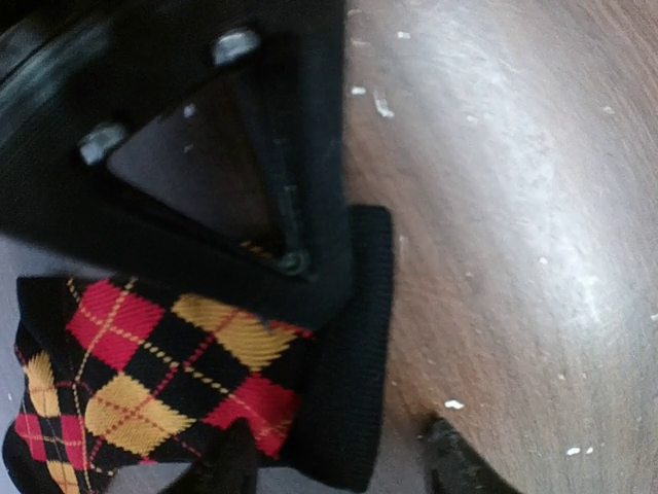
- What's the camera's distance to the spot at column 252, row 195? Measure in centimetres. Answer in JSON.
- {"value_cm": 9.6}
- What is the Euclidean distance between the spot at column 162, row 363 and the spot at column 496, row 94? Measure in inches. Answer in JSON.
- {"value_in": 5.1}
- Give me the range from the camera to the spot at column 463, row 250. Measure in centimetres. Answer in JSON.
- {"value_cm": 8.7}
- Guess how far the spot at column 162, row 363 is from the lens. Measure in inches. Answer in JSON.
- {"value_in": 4.0}
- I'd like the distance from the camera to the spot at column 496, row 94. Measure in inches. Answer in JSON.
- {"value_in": 3.1}
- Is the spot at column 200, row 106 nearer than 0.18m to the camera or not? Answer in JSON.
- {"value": true}
